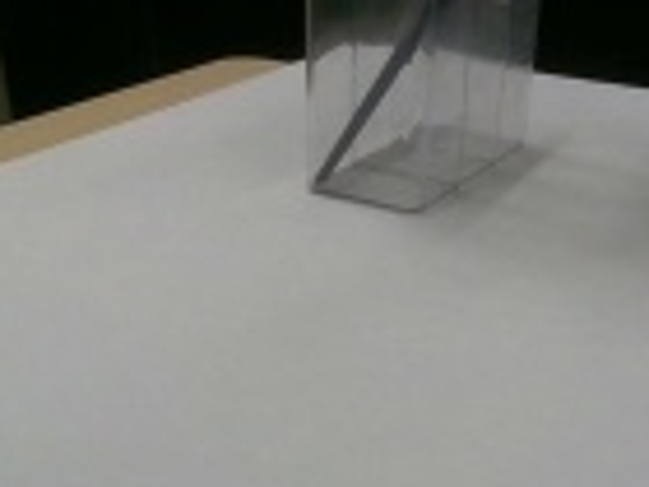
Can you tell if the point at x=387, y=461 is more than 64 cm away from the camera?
nope
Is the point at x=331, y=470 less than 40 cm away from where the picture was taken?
yep
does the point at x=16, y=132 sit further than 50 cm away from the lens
yep
